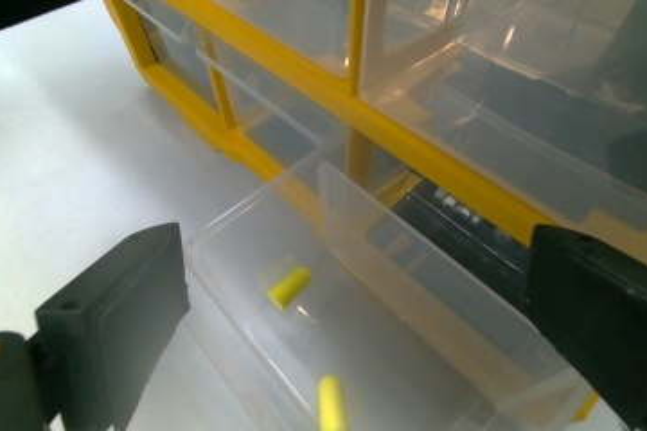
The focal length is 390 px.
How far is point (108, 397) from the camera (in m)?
0.064
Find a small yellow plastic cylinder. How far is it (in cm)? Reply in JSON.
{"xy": [288, 290], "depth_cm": 19.7}
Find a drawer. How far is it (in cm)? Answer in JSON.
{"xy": [396, 324], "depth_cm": 21.9}
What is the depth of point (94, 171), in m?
0.299
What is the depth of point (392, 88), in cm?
14.1
